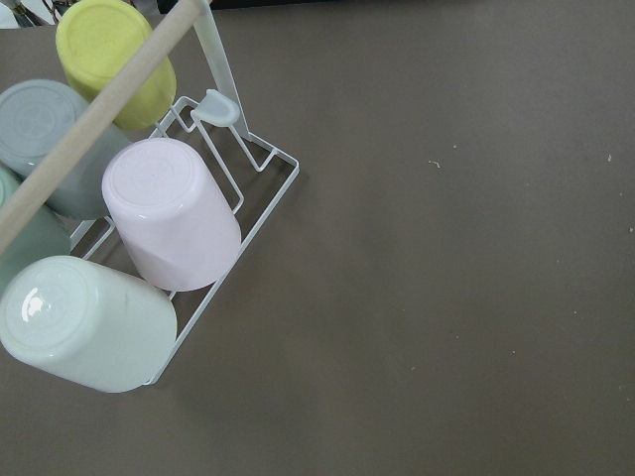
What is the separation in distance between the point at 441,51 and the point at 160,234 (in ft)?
1.14

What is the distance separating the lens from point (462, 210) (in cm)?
41.5

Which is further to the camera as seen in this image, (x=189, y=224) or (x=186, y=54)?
(x=186, y=54)

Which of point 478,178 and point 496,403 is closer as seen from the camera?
point 496,403

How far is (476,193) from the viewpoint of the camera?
16.52 inches

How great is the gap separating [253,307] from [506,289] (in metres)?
0.22

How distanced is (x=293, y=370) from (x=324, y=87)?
264mm

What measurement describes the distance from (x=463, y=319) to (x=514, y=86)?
0.774 feet

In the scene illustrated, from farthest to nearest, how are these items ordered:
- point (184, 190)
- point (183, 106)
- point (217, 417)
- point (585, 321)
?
point (183, 106) → point (585, 321) → point (217, 417) → point (184, 190)

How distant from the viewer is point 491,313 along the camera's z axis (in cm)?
39.1

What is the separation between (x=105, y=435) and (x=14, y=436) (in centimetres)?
7.1

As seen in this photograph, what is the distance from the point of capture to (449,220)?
0.41 m

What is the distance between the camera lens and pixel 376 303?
0.39m

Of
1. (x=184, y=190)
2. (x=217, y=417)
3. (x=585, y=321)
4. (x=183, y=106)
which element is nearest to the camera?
(x=184, y=190)

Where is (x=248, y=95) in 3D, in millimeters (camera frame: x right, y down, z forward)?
(-66, -139, 442)

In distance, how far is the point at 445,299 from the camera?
0.39 meters

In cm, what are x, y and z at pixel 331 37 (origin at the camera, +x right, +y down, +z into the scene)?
(1.4, -20.3, 46.1)

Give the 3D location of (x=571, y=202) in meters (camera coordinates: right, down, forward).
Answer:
(0.231, -0.034, 0.419)

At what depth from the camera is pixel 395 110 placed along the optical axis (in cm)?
44.1

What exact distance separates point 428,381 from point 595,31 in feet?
1.29

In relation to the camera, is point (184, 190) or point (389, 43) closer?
point (184, 190)

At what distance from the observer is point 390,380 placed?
0.38m

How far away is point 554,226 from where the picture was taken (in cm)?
41.3
